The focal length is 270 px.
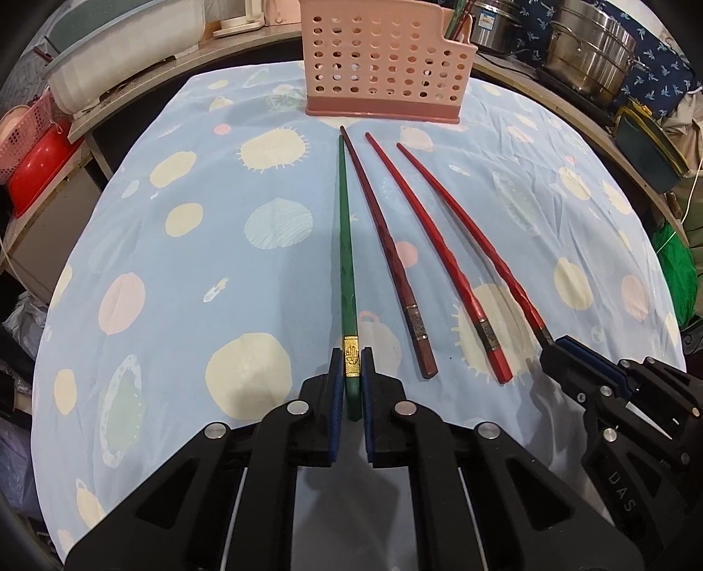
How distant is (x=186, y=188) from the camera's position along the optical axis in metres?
0.193

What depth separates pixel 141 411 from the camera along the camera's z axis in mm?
106

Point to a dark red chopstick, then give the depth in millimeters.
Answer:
(387, 246), 167 millimeters

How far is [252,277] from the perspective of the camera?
15.5 centimetres

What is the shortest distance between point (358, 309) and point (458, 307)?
0.193 ft

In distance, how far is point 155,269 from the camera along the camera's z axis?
154mm

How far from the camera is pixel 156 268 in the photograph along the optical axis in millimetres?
154

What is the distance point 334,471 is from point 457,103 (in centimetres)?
35.5

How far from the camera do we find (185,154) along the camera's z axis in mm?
217

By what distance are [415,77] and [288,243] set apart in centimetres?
22.5

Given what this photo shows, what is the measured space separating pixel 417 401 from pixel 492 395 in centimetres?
4.4

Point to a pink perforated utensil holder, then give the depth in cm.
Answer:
(387, 66), 20.8 cm

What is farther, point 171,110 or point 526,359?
point 171,110

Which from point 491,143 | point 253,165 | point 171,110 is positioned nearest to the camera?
point 253,165

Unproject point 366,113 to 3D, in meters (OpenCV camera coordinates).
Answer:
(0.016, -0.189, 0.256)

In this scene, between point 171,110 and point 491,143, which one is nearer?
point 491,143

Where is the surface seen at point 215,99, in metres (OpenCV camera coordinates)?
(-0.192, -0.260, 0.278)

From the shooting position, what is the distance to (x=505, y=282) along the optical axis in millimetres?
161

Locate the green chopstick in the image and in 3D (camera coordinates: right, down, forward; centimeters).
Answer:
[345, 246], at (-0.4, -2.3, 16.1)

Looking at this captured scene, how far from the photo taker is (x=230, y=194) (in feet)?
0.624
